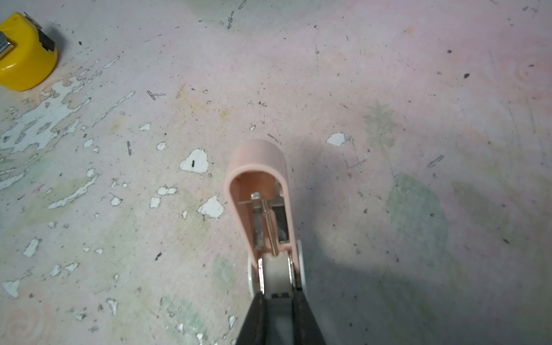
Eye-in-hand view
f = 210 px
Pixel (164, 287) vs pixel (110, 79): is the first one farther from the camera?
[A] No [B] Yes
A
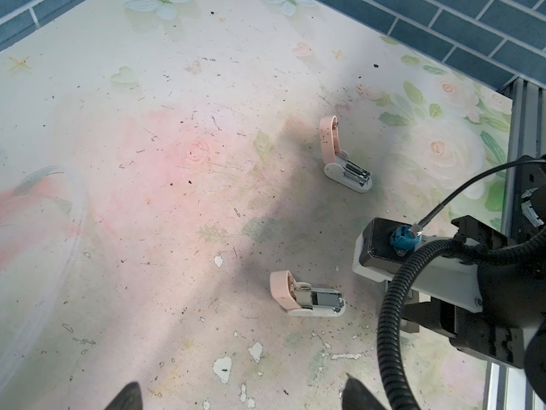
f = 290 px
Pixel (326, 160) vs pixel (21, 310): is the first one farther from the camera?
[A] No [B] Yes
B
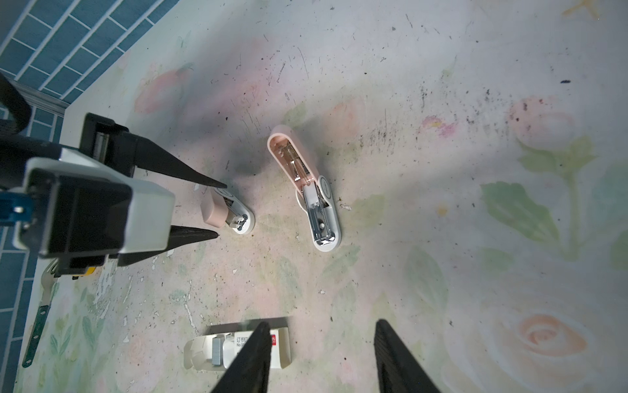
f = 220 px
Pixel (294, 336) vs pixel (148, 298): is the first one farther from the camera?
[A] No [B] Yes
A
